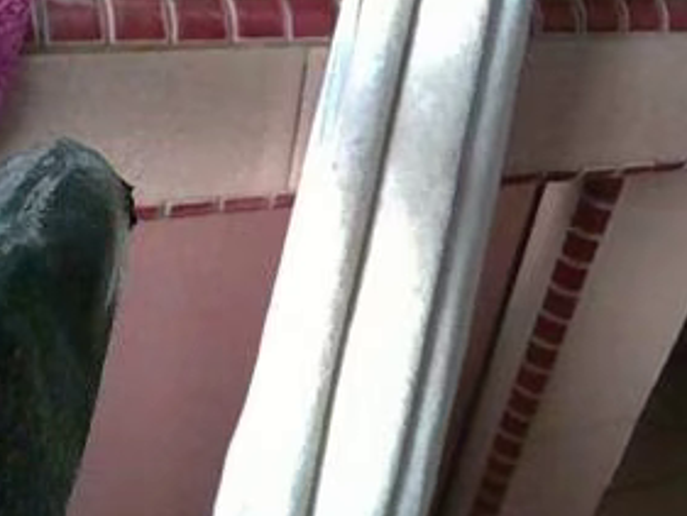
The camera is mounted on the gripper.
* **the spot at pixel x=680, y=55 camera depth (cm):** 39
* **the spot at pixel x=91, y=103 depth (from camera) (cm):** 31
* **sensor-to-spot at pixel x=1, y=91 distance (cm):** 29
* **true distance the spot at pixel x=411, y=152 to the spot at pixel x=1, y=91 (cm):** 13
* **depth to the spot at pixel x=411, y=152 (cm):** 32
* **measured depth of the spot at pixel x=468, y=118 (cm):** 32
* **the spot at pixel x=218, y=118 or the spot at pixel x=556, y=160 in front:** spot at pixel x=218, y=118
